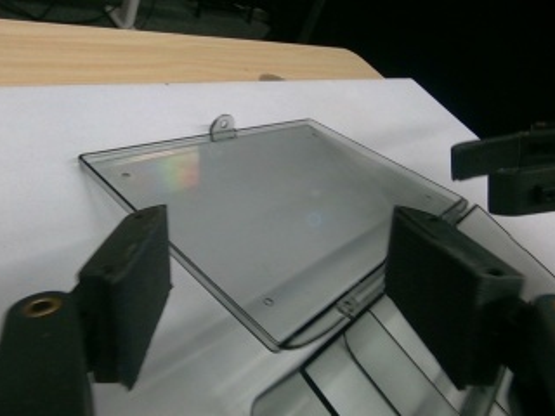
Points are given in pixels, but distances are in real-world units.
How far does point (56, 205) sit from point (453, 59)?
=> 119.7 cm
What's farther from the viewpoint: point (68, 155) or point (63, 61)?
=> point (63, 61)
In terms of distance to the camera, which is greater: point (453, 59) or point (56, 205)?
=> point (453, 59)
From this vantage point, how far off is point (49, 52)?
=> 23.4 cm
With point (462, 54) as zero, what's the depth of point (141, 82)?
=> -82.5 cm
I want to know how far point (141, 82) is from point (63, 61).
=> 5.1 cm
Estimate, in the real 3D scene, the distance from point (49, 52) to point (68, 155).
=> 11.8 cm
